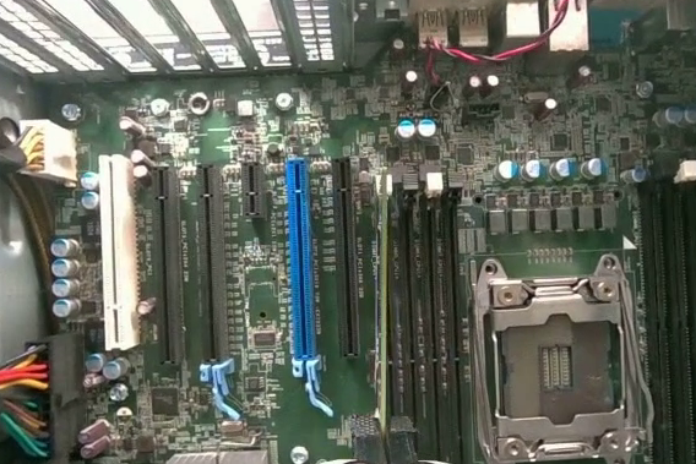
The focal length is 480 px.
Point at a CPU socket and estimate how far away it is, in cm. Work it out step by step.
Location: (559, 375)
Edges: (556, 278), (562, 459)
Size in the image = √((562 − 556)² + (459 − 278)²) = 181 px
Physical size ≈ 8.3 cm
Depth = focal length × physical size / size in the image = 480 × 8.3 / 181 = 22.0 cm
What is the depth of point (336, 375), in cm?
22.5
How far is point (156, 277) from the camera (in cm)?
21.7
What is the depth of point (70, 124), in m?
0.226
